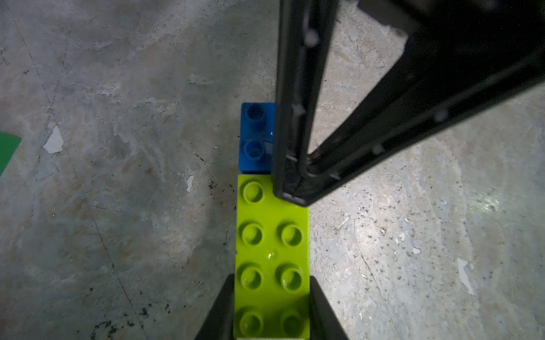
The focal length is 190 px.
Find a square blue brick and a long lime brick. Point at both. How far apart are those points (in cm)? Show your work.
Square blue brick: at (255, 137), depth ≈ 9.2 cm
Long lime brick: at (271, 255), depth ≈ 7.9 cm
Offset in the image plane ≈ 4.9 cm
Depth offset = 9.2 - 7.9 = 1.3 cm
Straight-line distance = √(offset in the image plane² + depth offset²) = √(4.9² + 1.3²) = 5.1 cm
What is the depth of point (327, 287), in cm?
13.1
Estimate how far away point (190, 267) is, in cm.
13.3
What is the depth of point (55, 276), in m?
0.132
